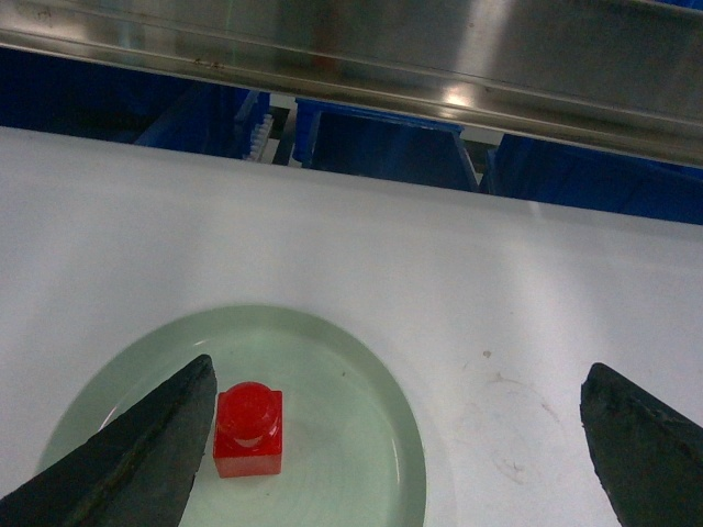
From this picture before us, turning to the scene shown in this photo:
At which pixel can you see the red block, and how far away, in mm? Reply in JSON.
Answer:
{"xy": [247, 429], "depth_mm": 191}

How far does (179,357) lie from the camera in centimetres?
25.8

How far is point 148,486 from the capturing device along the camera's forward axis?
0.07 m

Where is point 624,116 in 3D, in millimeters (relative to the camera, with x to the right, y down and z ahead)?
(200, -119, 330)

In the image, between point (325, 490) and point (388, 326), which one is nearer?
point (325, 490)

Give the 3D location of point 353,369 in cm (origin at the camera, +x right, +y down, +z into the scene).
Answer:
(-0.4, 5.9, 27.1)

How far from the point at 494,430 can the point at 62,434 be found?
23.5 cm

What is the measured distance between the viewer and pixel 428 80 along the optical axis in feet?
1.03

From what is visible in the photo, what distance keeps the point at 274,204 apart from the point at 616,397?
0.31 meters

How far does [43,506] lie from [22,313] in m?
0.26

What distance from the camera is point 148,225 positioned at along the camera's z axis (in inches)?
12.87

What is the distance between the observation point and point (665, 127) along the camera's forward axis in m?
0.34

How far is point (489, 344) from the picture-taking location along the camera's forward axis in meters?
0.31

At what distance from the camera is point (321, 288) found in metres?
0.32

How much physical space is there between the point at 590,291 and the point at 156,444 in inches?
14.50

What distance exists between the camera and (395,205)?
15.32 inches

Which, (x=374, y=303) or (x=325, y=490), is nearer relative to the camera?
(x=325, y=490)

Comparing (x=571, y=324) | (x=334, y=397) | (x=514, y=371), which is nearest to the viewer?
(x=334, y=397)
